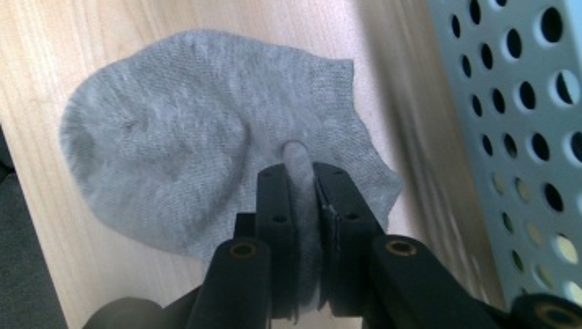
[request] For my depth test, please say which of the grey sock at (168,152) and the spot at (33,310) is the farther object.
[reply] the spot at (33,310)
[request] i need the depth for the spot at (530,134)
[reply] approx. 106 mm
[request] Estimate the camera's range to the spot at (101,223).
[reply] approx. 164 mm
[request] The spot at (313,253) is how far from the camera?
[reply] approx. 90 mm
[request] what is distance of the spot at (61,36) to the camera
[reply] approx. 160 mm
[request] From where this photo was taken, how far away is the spot at (108,5)?
[reply] approx. 159 mm
